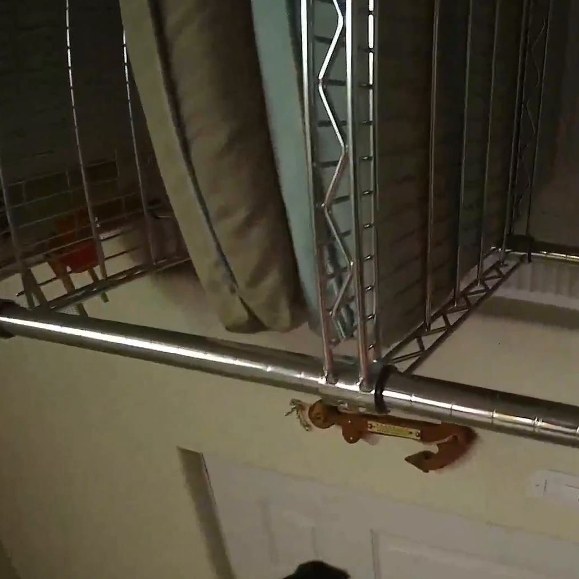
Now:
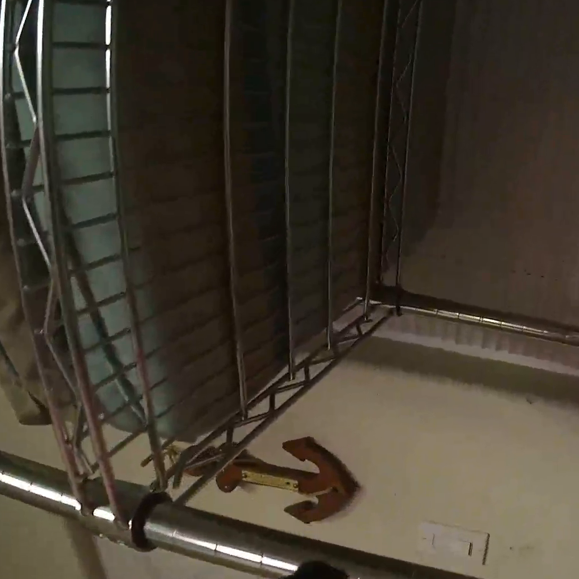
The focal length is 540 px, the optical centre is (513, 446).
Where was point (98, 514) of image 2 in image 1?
[341, 385]
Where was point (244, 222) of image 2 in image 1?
[438, 151]
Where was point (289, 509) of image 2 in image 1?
[410, 459]
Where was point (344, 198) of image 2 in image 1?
[496, 146]
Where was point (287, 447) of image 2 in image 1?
hidden
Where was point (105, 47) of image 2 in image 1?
out of view
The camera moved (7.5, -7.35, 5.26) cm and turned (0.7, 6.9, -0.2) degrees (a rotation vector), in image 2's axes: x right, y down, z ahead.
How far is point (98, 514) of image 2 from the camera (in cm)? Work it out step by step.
Match in image 1: (341, 385)
Lens distortion: too large to triangulate
Depth ≈ 26.3 cm
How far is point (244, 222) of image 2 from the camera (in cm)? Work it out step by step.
Match in image 1: (438, 151)
Lens distortion: too large to triangulate
Depth ≈ 34.4 cm
